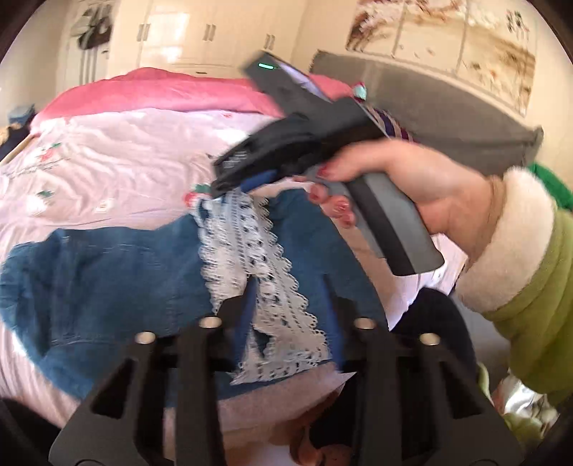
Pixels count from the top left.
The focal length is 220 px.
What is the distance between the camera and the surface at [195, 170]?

roughly 14.1 inches

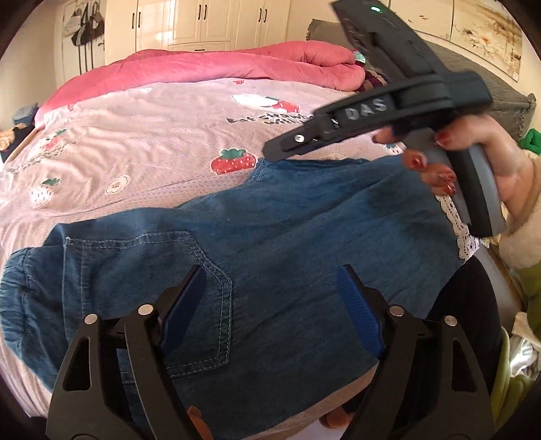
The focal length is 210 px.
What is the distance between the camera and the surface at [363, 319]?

roughly 3.0 inches

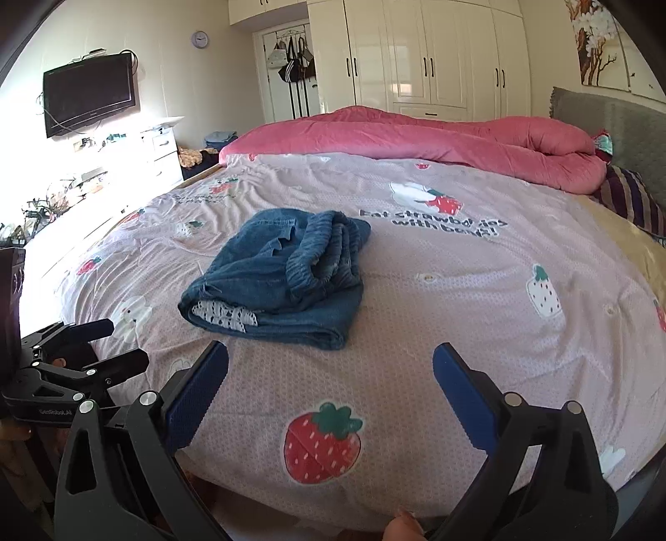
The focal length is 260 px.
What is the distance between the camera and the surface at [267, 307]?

roughly 8.8 inches

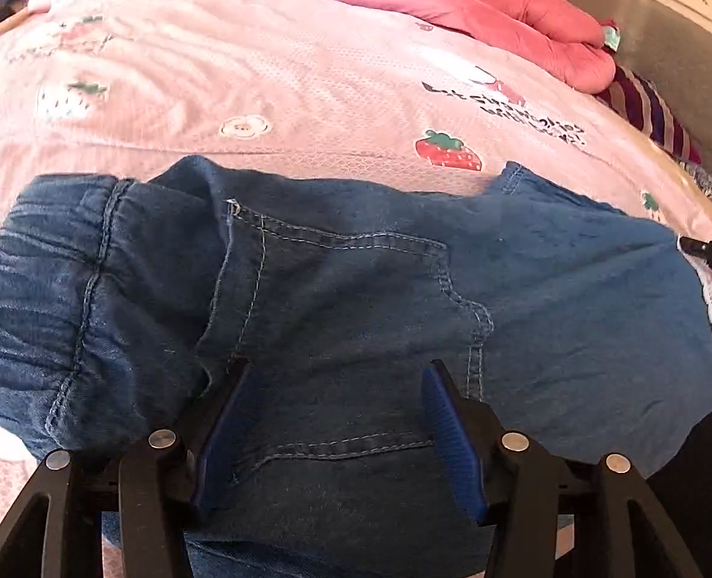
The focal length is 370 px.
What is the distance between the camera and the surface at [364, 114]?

roughly 10.8 inches

